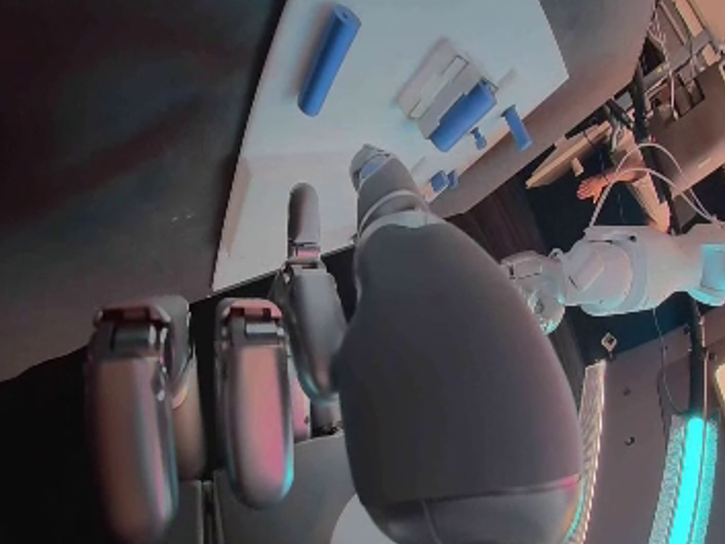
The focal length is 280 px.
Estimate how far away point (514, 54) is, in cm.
19.0
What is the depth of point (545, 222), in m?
2.282
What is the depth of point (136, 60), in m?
0.081
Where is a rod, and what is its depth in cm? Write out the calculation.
Location: (329, 60)
Edge pixels: (305, 114), (348, 10)
Size in pixels = √((348 − 305)² + (114 − 10)²) = 113 px
Actual size ≈ 4.9 cm
Depth = focal length × actual size / size in pixels = 280 × 4.9 / 113 = 12.1 cm
